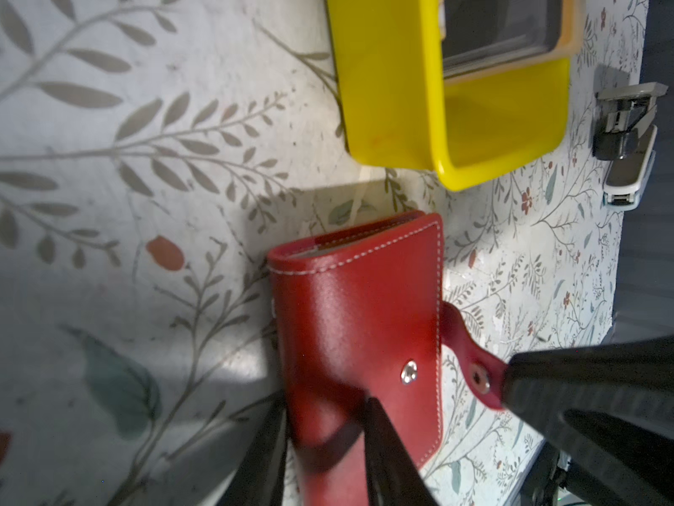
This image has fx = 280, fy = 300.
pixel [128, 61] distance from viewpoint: 6.0 cm.
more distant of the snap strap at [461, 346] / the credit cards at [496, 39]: The snap strap.
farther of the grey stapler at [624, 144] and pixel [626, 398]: The grey stapler at [624, 144].
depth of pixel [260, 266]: 8.5 cm.
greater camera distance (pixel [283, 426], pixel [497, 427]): Pixel [497, 427].
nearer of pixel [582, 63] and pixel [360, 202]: Pixel [360, 202].
